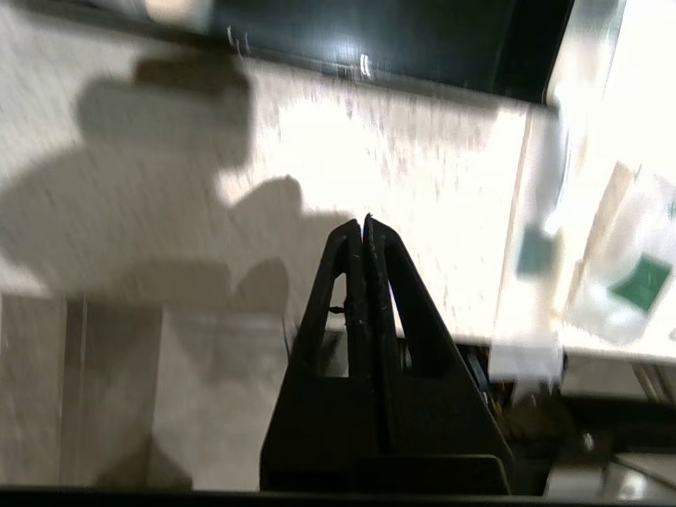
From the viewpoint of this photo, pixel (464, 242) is 24.1 cm away.
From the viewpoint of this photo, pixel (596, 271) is 25.7 cm away.
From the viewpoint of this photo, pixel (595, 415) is 47.0 cm away.
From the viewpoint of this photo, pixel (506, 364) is 26.2 cm away.
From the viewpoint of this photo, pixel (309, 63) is 20.8 cm away.
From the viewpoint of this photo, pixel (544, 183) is 24.1 cm away.
